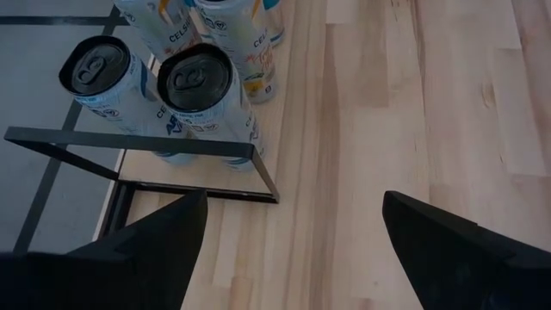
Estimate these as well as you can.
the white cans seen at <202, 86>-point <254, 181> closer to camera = white cans seen at <202, 86>
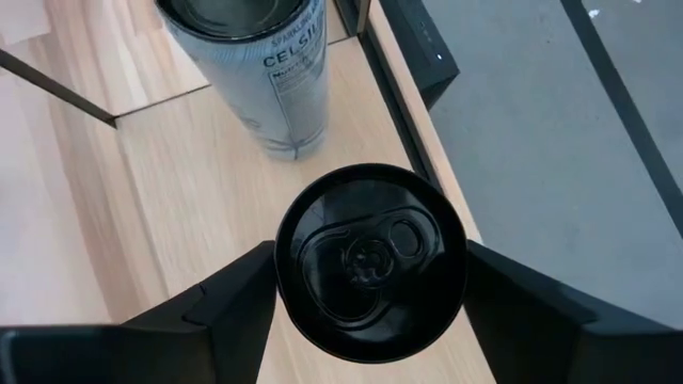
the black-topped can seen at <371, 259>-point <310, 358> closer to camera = black-topped can seen at <371, 259>
